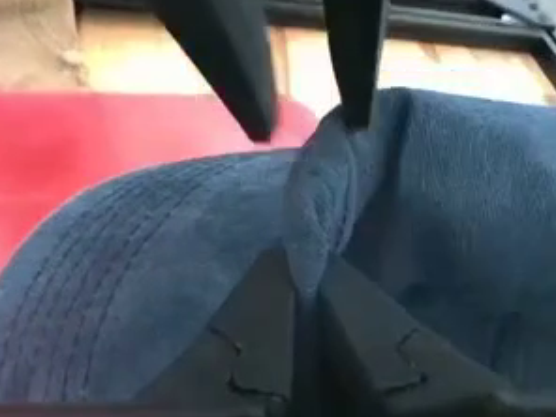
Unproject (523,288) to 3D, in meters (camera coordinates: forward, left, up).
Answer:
(0.130, -0.050, -0.016)

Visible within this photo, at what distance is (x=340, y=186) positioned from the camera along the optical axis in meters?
0.12

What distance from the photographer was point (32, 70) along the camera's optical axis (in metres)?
0.35

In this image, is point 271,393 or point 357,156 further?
point 357,156

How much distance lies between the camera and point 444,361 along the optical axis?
0.07m

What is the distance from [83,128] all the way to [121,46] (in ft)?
0.48

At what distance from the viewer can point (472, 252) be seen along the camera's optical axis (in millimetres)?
127

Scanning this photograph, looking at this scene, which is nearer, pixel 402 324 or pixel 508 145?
pixel 402 324

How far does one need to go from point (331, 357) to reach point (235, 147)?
0.875ft

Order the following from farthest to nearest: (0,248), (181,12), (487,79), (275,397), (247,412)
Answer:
(487,79), (0,248), (181,12), (275,397), (247,412)

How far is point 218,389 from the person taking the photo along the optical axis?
60 millimetres

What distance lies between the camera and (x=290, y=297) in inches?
3.35

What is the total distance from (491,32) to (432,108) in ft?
1.48

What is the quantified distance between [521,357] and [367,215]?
4.9cm

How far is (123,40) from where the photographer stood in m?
0.43

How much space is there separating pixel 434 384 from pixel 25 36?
38.6 cm

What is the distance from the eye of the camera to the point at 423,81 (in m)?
0.48

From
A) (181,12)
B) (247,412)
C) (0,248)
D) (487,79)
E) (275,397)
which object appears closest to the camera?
(247,412)

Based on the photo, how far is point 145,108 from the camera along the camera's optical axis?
0.30 meters

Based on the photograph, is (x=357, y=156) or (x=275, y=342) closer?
(x=275, y=342)

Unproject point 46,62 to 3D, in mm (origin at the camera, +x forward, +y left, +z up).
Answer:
(380, 151, 94)

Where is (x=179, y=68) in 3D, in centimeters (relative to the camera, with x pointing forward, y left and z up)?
(42.9, 7.2, 10.1)

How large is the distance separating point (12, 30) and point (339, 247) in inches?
13.33
